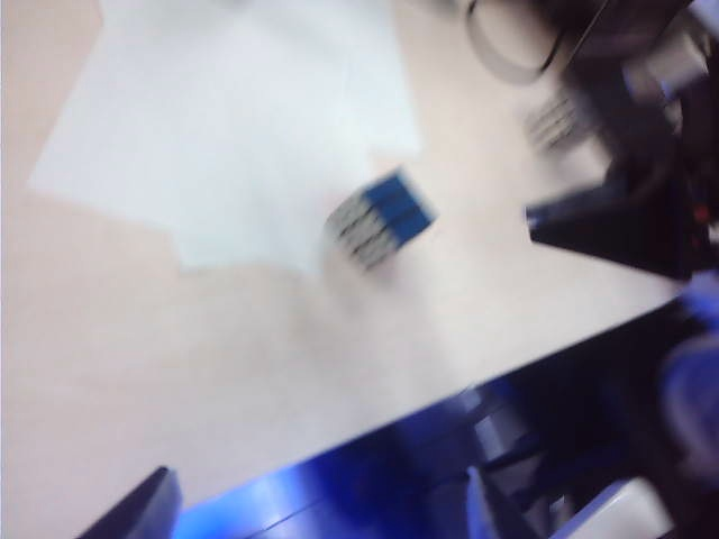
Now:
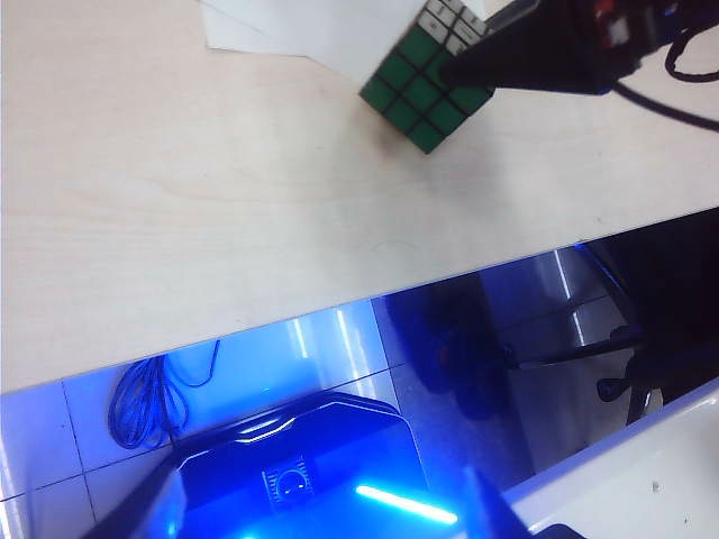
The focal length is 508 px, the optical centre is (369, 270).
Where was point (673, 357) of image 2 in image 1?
[566, 470]
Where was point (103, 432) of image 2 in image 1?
out of view
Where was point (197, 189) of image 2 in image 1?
[124, 385]
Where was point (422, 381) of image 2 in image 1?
[338, 523]
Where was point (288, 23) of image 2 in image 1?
[208, 227]
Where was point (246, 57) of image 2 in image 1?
[171, 260]
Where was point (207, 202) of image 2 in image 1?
[134, 397]
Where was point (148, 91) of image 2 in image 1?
[80, 299]
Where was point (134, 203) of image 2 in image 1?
[62, 407]
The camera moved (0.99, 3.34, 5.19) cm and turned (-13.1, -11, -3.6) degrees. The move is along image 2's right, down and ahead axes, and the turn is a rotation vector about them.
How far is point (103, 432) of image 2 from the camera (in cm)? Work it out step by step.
Same point in image 1: out of view, so can't triangulate
Estimated depth ≈ 85.2 cm
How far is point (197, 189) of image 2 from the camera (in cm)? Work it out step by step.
Same point in image 1: (124, 385)
Lens distortion: small
Without the rotation = (124, 385) rotated by (13.1, 11, 3.6) degrees = (237, 252)
Disparity in y = 252 − 189 = 63 px
Pixels from centre = 252 − 270 = -18 px
Depth = (focal length × move down − pixels from centre × move ahead) ÷ disparity = (508 × 3.34 − (-18) × 5.19) ÷ 63 = (1696.72 − (-93.42)) ÷ 63 = 1790.14 ÷ 63 = 28.4 cm
